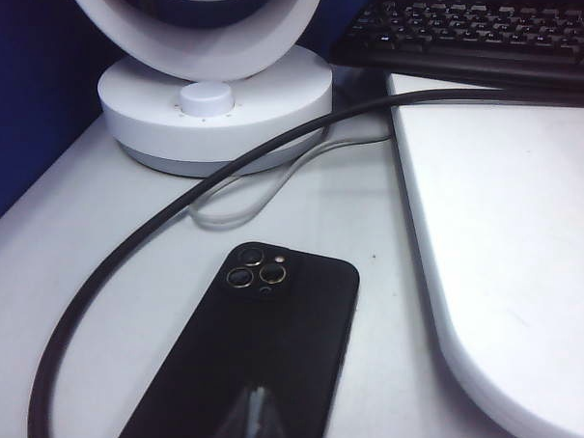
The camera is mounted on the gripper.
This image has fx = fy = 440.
Of point (x=293, y=47) and point (x=358, y=274), the one with the larger depth is point (x=293, y=47).
distance from point (x=445, y=154) to the phone at pixel (x=271, y=355) is roughly 16.7 cm
Of the pair point (x=445, y=154) and the phone at pixel (x=271, y=355), the one farther out is point (x=445, y=154).
The segment joining point (x=9, y=150) and point (x=293, y=47) has a length of 26.2 cm.
Measured in 3D, the distance from point (x=358, y=274) to point (x=383, y=82) is 24.0 cm.
The range from the camera to point (x=11, y=354) is 22.7 cm.
